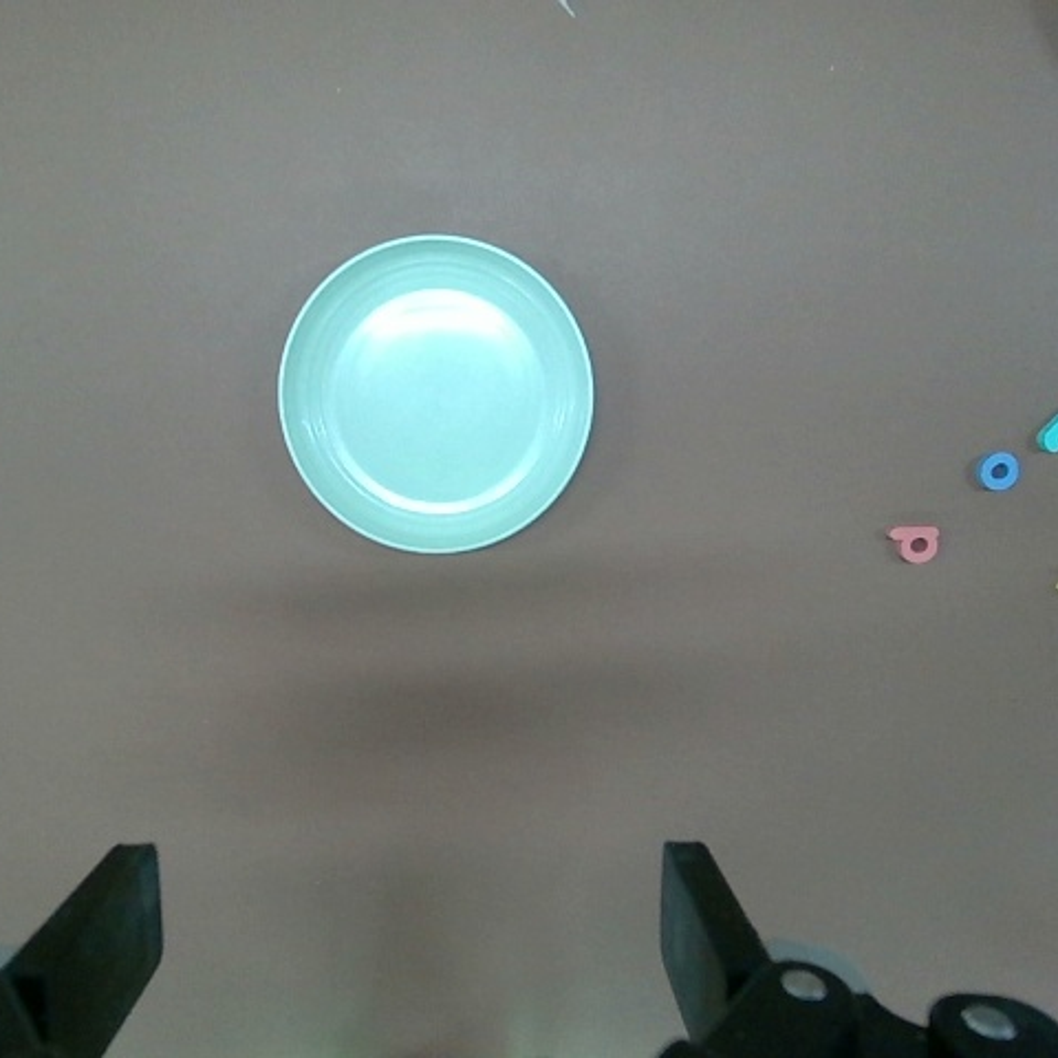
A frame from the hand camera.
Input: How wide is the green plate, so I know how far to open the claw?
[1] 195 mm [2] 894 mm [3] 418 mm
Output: 1
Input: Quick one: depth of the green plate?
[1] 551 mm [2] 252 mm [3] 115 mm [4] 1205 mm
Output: 1
